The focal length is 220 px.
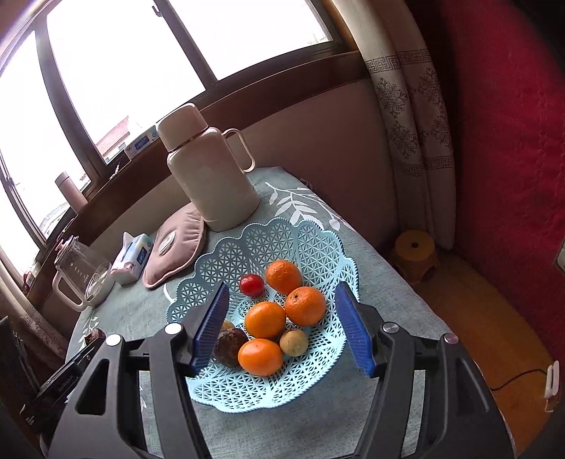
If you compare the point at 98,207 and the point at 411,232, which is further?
the point at 411,232

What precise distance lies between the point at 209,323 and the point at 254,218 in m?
0.319

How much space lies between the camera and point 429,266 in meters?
0.792

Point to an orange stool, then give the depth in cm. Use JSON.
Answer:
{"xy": [415, 254], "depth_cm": 80.7}

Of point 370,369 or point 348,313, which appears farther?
point 348,313

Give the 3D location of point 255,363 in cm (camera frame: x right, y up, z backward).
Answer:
(-2.2, -11.6, -16.5)

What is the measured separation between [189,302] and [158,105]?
2.304 feet

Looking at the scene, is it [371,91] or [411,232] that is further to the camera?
[411,232]

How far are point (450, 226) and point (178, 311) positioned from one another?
1.014 meters

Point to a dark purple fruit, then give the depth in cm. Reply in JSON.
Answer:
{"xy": [230, 346], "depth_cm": 18.8}

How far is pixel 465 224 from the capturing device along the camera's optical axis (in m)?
0.684

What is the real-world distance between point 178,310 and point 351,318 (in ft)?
0.719

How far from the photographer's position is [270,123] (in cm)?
60.1

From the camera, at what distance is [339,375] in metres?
0.151

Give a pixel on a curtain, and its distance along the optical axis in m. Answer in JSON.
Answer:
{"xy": [410, 117], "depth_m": 0.553}

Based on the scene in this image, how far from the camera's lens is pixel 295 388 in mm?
131

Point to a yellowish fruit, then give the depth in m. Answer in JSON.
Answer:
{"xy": [294, 341], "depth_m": 0.174}

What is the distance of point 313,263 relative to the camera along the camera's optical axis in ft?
0.779

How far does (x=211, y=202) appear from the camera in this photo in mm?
387

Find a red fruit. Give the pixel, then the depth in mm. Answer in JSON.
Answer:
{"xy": [251, 284], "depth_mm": 249}

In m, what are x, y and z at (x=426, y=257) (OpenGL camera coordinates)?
(0.624, -0.110, -0.768)

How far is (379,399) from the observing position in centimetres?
4.4
